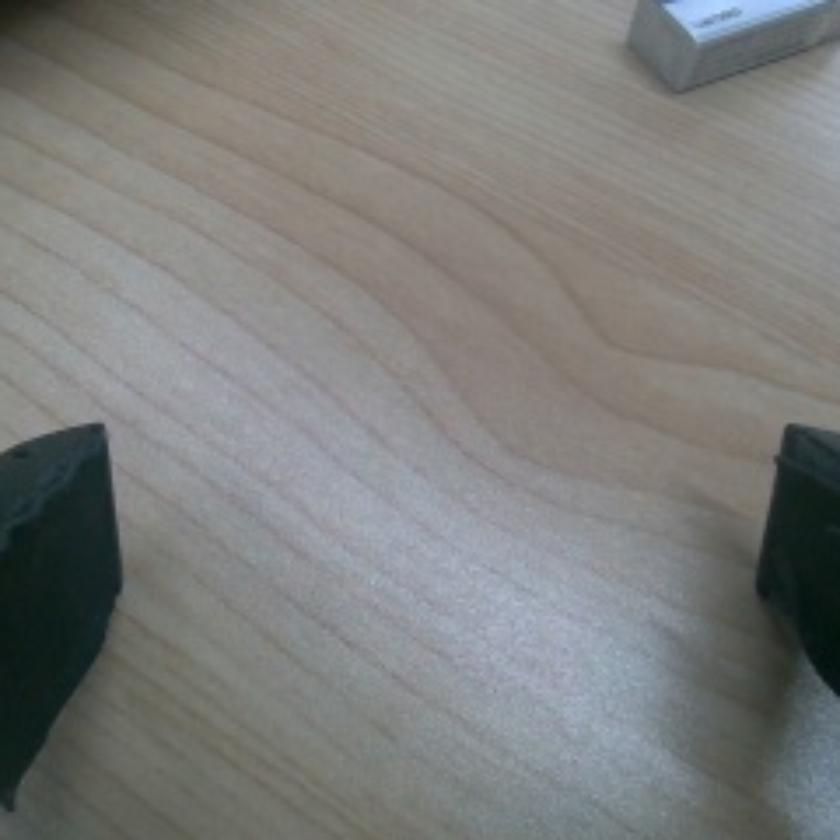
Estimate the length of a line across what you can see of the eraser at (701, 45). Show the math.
Actual span ≈ 3.8 cm
Edge pixels: (628, 45), (820, 45)
Apparent span = 820 - 628 = 192 px
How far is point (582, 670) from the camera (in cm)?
9.4
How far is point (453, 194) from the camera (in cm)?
13.2
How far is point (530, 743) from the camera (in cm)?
9.0
